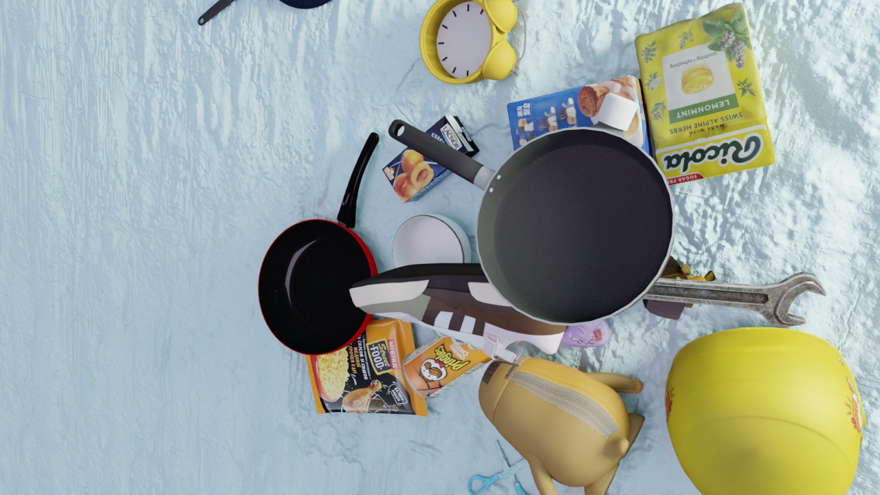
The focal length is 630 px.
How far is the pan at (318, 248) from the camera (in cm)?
97.1
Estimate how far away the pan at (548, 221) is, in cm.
68.7
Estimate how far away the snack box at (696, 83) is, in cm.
70.5
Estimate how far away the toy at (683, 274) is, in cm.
74.8
